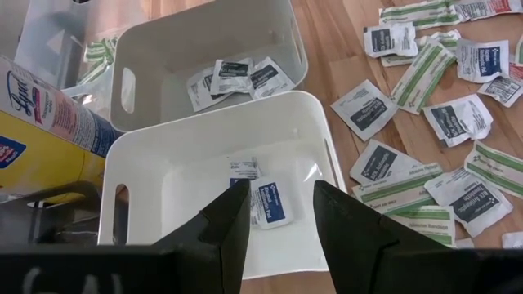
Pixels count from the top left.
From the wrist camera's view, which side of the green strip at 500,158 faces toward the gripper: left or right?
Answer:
Left.
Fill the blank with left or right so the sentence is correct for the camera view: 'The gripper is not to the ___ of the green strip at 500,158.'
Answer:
Right.
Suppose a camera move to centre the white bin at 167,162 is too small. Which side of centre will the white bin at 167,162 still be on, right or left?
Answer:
Left.
